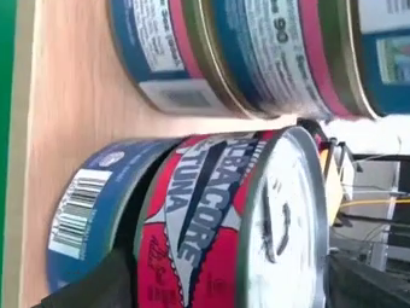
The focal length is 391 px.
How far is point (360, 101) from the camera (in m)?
0.107
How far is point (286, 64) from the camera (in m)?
0.107
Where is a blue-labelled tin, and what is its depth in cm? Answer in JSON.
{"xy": [90, 201], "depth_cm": 11.8}
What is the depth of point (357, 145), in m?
3.094
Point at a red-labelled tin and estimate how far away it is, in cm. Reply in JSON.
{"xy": [230, 268], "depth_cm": 9.0}
